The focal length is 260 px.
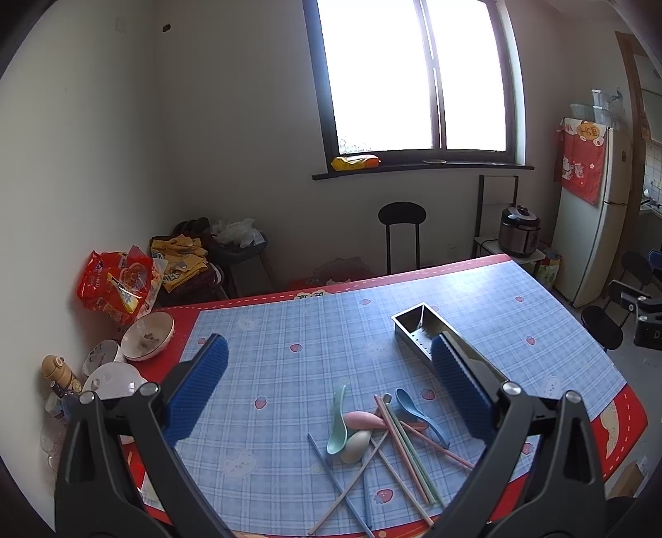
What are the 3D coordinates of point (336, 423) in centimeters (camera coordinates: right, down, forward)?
(1.0, 27.5, 38.6)

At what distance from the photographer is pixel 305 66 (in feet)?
3.332

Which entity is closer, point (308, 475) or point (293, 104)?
point (308, 475)

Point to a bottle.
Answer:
(60, 373)

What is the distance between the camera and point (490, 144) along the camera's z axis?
1.424m

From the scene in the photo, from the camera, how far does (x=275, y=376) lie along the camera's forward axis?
50.3 cm

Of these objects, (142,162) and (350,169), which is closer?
(142,162)

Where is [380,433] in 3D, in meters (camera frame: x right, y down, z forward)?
(0.085, 0.288, 0.367)

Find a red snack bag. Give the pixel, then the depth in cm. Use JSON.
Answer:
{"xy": [118, 286], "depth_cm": 55.4}

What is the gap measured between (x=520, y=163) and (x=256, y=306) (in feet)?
6.474

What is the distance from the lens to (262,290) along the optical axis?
152.3cm

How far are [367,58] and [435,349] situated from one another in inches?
62.07

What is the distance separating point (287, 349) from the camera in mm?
568

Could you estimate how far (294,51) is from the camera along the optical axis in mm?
963

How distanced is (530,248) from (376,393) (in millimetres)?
1417

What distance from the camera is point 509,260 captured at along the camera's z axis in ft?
2.443

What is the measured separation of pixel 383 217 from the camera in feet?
4.241

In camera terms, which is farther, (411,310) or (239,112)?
(239,112)

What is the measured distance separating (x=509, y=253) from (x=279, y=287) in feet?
4.815
